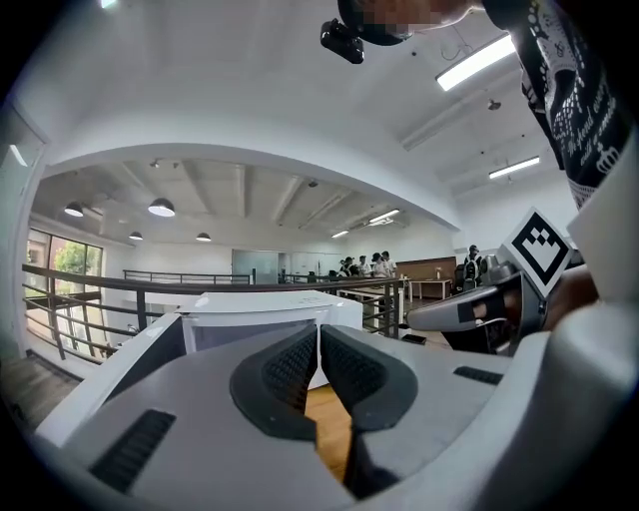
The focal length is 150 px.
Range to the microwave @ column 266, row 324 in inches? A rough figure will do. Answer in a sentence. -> From the lens, the microwave @ column 266, row 324 is about 12 inches away.
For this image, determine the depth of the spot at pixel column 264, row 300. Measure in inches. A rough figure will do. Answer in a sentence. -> The camera depth at the spot at pixel column 264, row 300 is 15 inches.
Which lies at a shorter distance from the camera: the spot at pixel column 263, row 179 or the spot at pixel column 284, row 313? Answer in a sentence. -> From the camera's viewpoint, the closer of the spot at pixel column 263, row 179 and the spot at pixel column 284, row 313 is the spot at pixel column 284, row 313.
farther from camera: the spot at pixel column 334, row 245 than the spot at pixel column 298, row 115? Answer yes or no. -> yes
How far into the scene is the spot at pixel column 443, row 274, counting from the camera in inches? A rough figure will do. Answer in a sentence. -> From the lens, the spot at pixel column 443, row 274 is about 147 inches away.
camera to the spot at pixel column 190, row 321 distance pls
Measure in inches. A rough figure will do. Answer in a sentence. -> The range from the camera to the spot at pixel column 190, row 321 is 9 inches.
